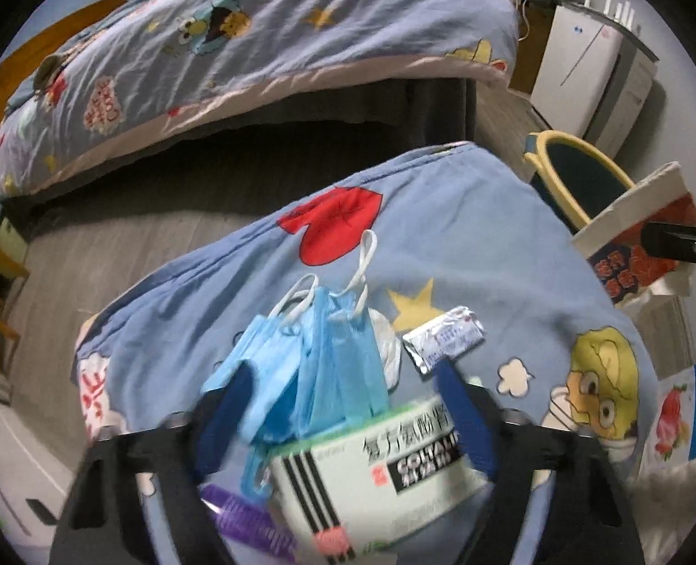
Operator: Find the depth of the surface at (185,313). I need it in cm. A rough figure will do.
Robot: 19 centimeters
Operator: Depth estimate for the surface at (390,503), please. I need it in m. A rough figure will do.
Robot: 0.11 meters
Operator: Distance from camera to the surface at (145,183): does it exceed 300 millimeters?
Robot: yes
